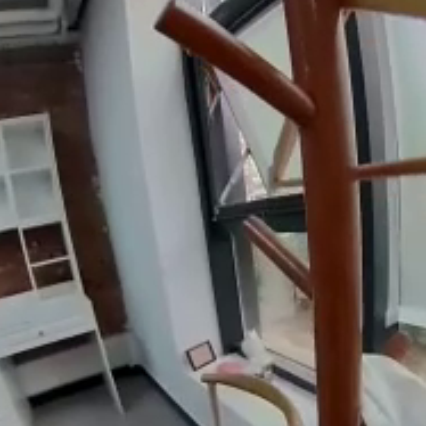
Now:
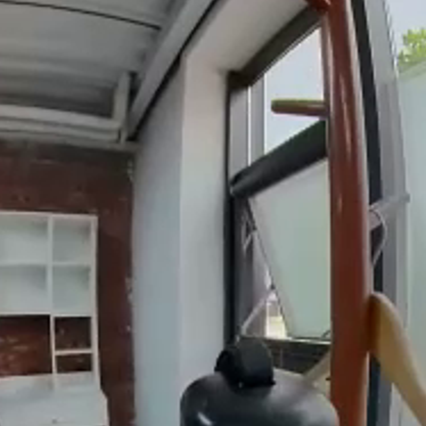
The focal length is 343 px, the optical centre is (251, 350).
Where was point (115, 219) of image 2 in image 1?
[69, 115]
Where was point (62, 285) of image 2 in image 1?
[25, 195]
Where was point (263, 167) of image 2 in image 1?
[219, 18]
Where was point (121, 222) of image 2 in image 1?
[77, 116]
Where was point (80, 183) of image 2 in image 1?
[26, 85]
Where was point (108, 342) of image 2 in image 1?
[84, 246]
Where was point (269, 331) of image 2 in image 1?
[250, 195]
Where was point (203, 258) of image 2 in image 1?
[167, 131]
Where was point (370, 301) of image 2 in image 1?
moved
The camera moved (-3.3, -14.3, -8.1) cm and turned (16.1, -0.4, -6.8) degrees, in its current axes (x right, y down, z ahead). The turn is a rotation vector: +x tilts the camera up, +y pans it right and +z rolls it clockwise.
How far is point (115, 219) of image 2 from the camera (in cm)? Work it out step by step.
Same point in image 1: (69, 115)
Lens distortion: too large to triangulate
Depth ≈ 246.5 cm
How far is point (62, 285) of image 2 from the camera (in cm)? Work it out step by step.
Same point in image 1: (25, 195)
Lens distortion: too large to triangulate
Depth ≈ 212.8 cm
